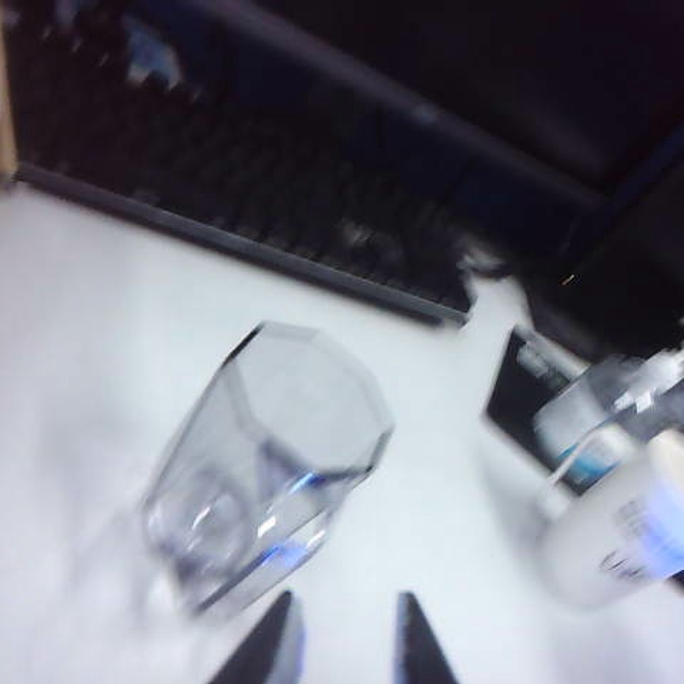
**If the robot kept only the left half of the image, would the white ceramic cup still be visible?**
no

**Would a small move of the gripper to the camera's right take it farther from the white ceramic cup?**
no

**Would nudging the camera leftward bring the black keyboard at [220, 174] closer to the middle of the view?**
yes

**Would the NumPy slice img[:, img.shape[1] // 2:] include the part of the black keyboard at [220, 174]?**
no

